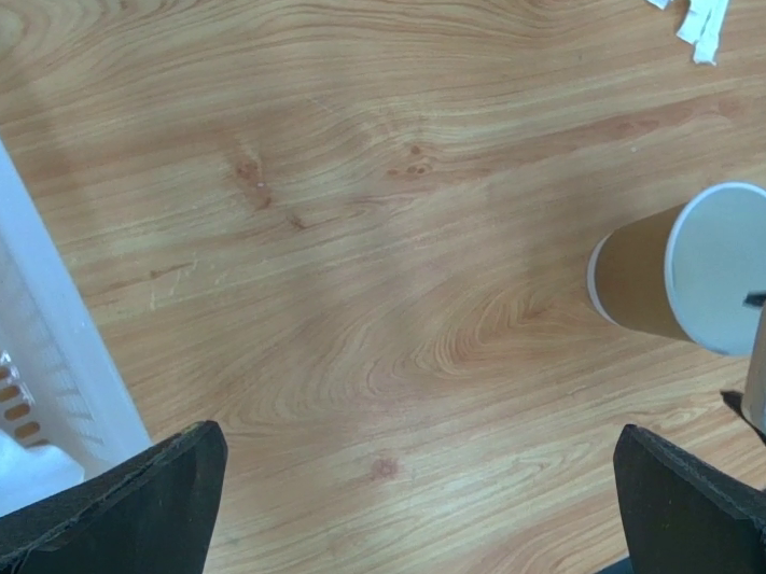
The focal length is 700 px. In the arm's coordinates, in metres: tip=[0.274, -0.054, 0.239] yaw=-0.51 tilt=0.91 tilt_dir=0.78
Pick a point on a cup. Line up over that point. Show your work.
Cup: at (694, 268)
Where the gripper would land: (273, 384)
Gap right in the image ≈ 0.208 m
Gap up in the image ≈ 0.064 m
Image right, in the arm's axes = (cos(yaw), sin(yaw)) = (cos(-0.51), sin(-0.51)) = (0.873, -0.488)
Image up, in the arm's axes = (-sin(yaw), cos(yaw)) = (0.488, 0.873)
Move = gap right · image right + gap up · image up = 0.208 · (0.873, -0.488) + 0.064 · (0.488, 0.873) = (0.213, -0.046) m
Goal = tip + move = (0.274, -0.054) + (0.213, -0.046) = (0.487, -0.100) m
Distance to move = √(0.213² + (-0.046)²) = 0.218 m
Lined up already (within 0.02 m)? 0.218 ≥ 0.02, so no
